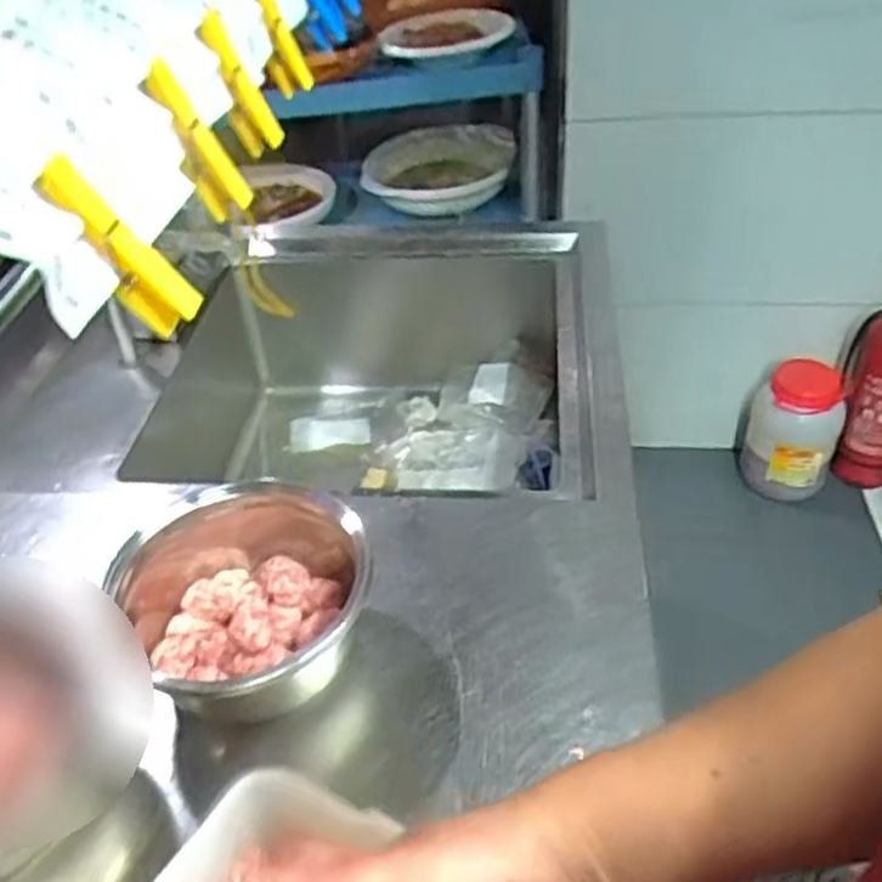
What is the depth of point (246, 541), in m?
0.677
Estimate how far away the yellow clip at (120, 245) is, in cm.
26.3
